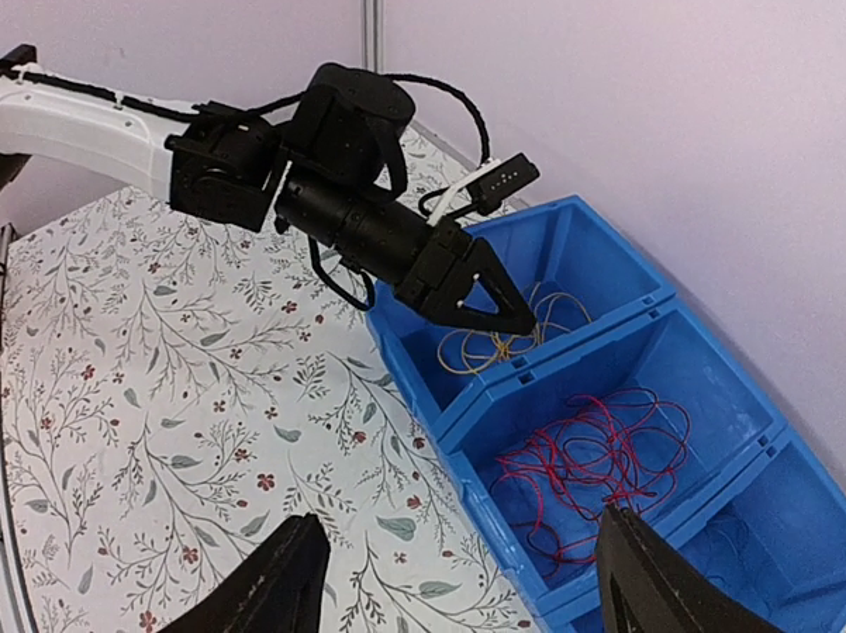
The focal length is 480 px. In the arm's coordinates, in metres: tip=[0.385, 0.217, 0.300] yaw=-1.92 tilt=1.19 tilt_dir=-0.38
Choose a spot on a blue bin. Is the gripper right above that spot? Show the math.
Blue bin: at (545, 242)
Spot straight below the gripper: (426, 620)
Gap right in the image: about 0.112 m
Gap up in the image: about 0.341 m
Image right, in the arm's axes = (cos(yaw), sin(yaw)) = (cos(-1.92), sin(-1.92)) = (-0.342, -0.940)
Image up, in the arm's axes = (-sin(yaw), cos(yaw)) = (0.940, -0.342)
Move = gap right * image right + gap up * image up = 0.112 * (-0.342, -0.940) + 0.341 * (0.940, -0.342) = (0.282, -0.222) m
New position = tip + move = (0.385, 0.217) + (0.282, -0.222) = (0.667, -0.005) m
Distance to move = sqrt(0.282^2 + (-0.222)^2) = 0.359 m
Lined up (within 0.02 m)? 0.359 >= 0.02, so no
